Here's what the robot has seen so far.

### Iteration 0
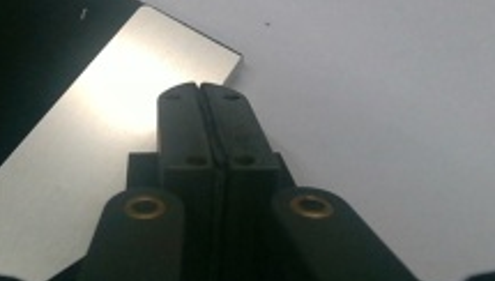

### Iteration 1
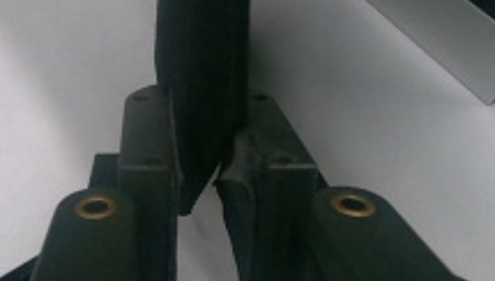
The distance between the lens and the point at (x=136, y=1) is 158mm.
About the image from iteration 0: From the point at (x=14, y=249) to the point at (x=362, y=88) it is 90mm.
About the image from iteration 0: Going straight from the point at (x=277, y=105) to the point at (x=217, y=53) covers 19mm.
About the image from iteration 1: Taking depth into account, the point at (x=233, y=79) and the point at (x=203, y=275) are 58mm apart.
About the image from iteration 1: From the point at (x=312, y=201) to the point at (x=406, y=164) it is 70mm.
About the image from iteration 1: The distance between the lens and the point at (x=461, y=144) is 143mm.
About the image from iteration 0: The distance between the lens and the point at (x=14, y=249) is 83mm.
